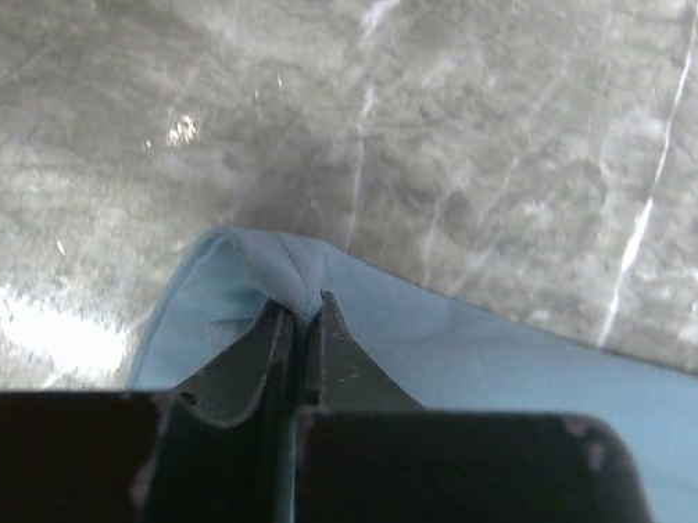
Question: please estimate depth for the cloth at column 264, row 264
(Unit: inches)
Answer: 6.0

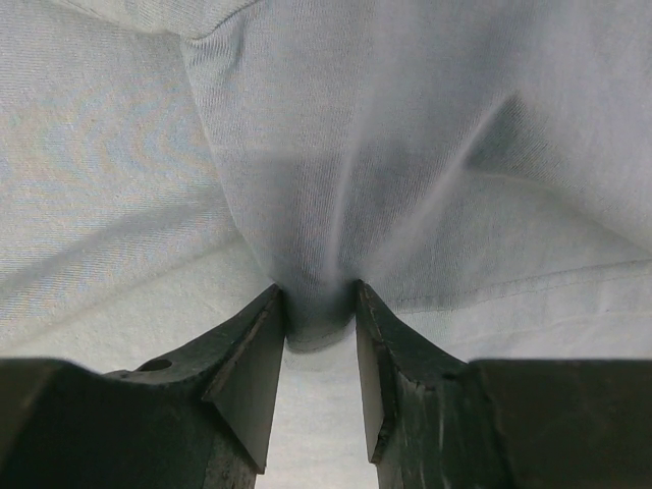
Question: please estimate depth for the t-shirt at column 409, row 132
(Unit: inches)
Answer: 5.2

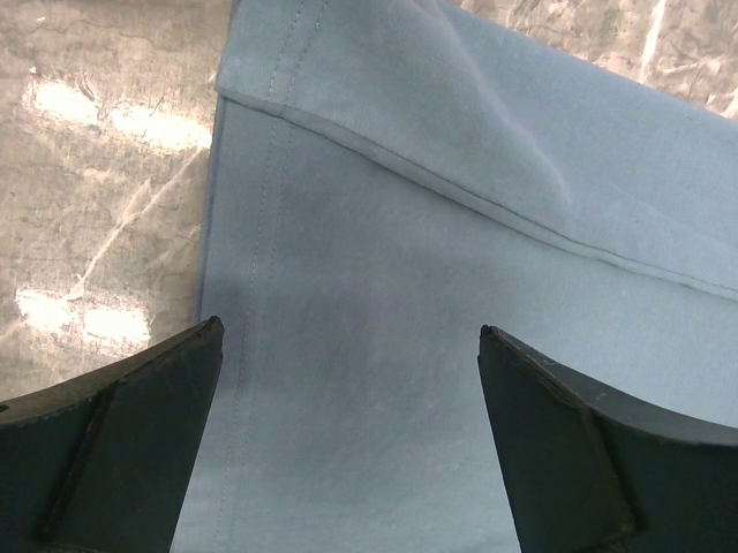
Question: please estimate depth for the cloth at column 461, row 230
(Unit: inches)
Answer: 7.5

